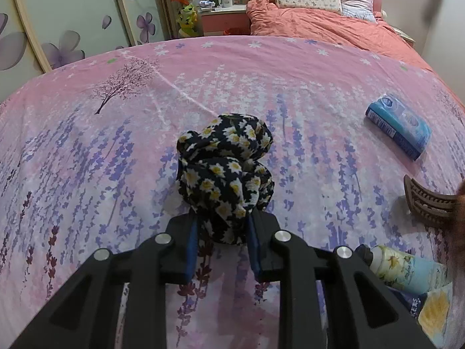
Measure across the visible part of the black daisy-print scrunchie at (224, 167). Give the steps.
Physical span ≈ 7.1 cm
Edges: (224, 114), (226, 244)
Apparent span = √((226 - 224)² + (244 - 114)²) = 130 px
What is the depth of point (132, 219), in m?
0.129
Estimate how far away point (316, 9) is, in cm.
135.8
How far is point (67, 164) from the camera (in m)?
0.168
